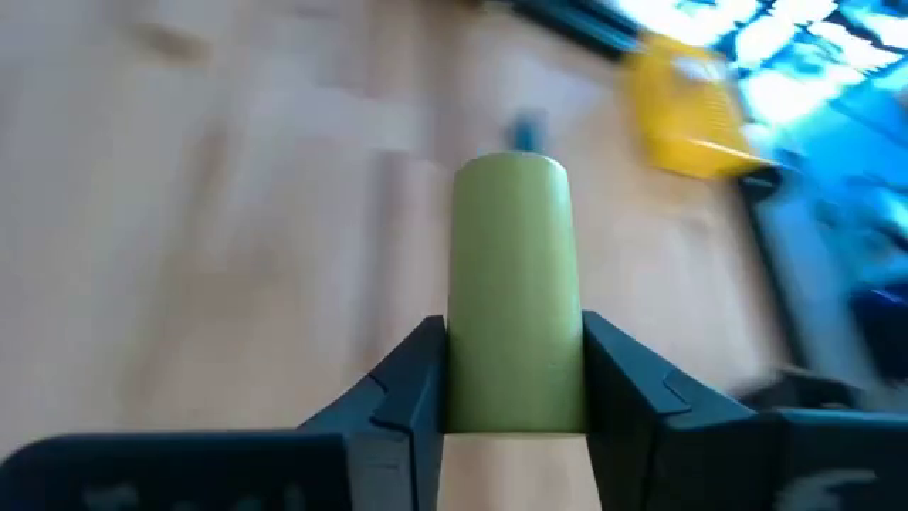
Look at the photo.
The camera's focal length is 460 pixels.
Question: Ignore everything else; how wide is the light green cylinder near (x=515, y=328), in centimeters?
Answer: My estimate is 2.7 cm.

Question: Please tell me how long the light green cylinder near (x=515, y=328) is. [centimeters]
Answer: It's 5.9 cm long.

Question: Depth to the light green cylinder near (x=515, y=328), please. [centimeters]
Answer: Depth: 9.1 cm.

